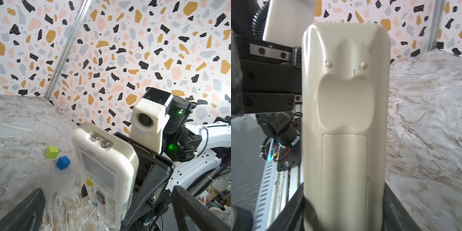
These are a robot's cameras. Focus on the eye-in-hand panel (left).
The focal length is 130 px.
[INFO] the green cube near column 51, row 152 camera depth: 16.9 inches.
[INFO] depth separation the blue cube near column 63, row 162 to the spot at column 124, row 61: 13.5 inches.
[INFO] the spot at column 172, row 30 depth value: 28.2 inches.
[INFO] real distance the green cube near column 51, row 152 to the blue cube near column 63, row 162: 2.1 inches.
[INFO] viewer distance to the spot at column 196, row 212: 2.7 inches.
